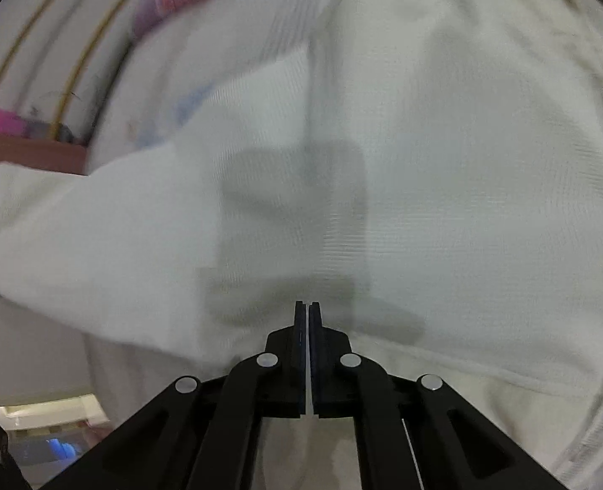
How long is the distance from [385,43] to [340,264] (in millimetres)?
127

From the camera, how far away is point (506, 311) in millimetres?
80

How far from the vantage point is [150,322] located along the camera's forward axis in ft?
0.649

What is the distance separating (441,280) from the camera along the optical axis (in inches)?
3.83

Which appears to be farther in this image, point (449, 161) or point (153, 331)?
point (153, 331)

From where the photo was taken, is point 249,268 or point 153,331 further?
point 153,331

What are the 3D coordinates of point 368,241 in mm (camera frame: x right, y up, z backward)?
(33, 2, -124)

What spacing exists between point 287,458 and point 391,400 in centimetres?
12.1

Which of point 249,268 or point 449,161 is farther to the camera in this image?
point 249,268

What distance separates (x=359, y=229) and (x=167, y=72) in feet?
1.126

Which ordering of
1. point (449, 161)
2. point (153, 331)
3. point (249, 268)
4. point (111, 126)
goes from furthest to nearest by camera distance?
point (111, 126)
point (153, 331)
point (249, 268)
point (449, 161)

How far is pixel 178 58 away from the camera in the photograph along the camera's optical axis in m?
0.254

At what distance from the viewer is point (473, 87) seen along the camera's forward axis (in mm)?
85

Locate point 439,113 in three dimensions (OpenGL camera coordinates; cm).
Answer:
(6.4, 6.1, -9.6)

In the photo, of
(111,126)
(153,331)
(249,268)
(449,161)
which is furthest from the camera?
(111,126)

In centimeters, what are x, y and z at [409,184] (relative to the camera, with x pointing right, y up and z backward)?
(4.8, 2.7, -10.6)

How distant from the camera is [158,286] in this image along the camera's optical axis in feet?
0.649

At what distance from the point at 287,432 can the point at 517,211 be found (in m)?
0.165

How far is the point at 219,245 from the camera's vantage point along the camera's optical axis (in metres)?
0.169

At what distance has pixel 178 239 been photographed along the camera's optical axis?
0.190m

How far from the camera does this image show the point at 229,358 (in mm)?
155

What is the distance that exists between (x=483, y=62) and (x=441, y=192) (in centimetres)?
7.8

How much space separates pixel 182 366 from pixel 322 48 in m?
0.247
